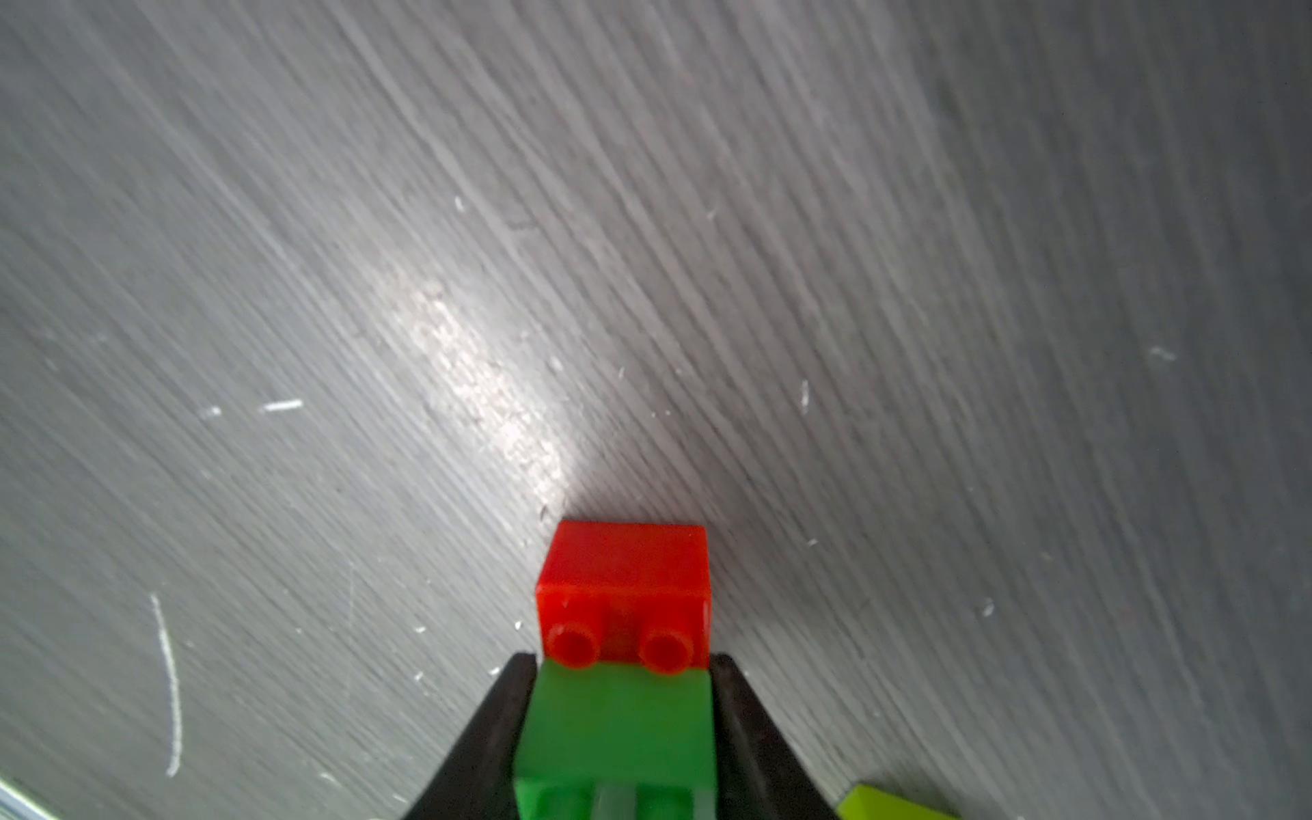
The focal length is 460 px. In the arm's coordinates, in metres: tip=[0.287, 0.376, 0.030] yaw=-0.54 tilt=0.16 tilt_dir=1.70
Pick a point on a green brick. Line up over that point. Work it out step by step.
Green brick: at (617, 739)
Going straight down, the gripper lands at: (643, 623)
Error right in the picture ≈ -0.002 m
Error up in the picture ≈ 0.007 m, ignoring height (the point only appears below the landing spot because of the viewpoint)
Picture right, in the arm's axes = (cos(yaw), sin(yaw)) = (cos(-0.54), sin(-0.54)) = (0.858, -0.514)
Picture up, in the arm's axes = (-sin(yaw), cos(yaw)) = (0.514, 0.858)
Move = error right × picture right + error up × picture up = -0.002 × (0.858, -0.514) + 0.007 × (0.514, 0.858) = (0.002, 0.007) m
Goal = tip + move = (0.287, 0.376) + (0.002, 0.007) = (0.289, 0.383) m
Distance to move = √(0.002² + 0.007²) = 0.007 m
Lined up to begin with (within 0.02 m)? 0.007 < 0.02, so yes
